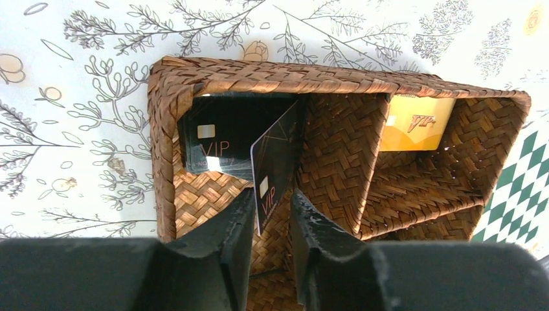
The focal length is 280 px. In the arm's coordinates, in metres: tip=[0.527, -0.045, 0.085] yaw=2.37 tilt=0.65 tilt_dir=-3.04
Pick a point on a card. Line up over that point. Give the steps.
Card: at (275, 138)
Going straight down, the gripper lands at: (240, 160)
Gap right in the image: about 0.010 m
Gap up in the image: about 0.024 m
Image right, in the arm's axes = (cos(yaw), sin(yaw)) = (cos(2.37), sin(2.37)) = (-0.717, 0.697)
Image up, in the arm's axes = (-sin(yaw), cos(yaw)) = (-0.697, -0.717)
Move = gap right * image right + gap up * image up = 0.010 * (-0.717, 0.697) + 0.024 * (-0.697, -0.717) = (-0.024, -0.010) m
Goal = tip + move = (0.527, -0.045) + (-0.024, -0.010) = (0.503, -0.055) m
Length of the move = sqrt((-0.024)^2 + (-0.010)^2) = 0.026 m
Lined up already (within 0.02 m)? 0.026 >= 0.02, so no
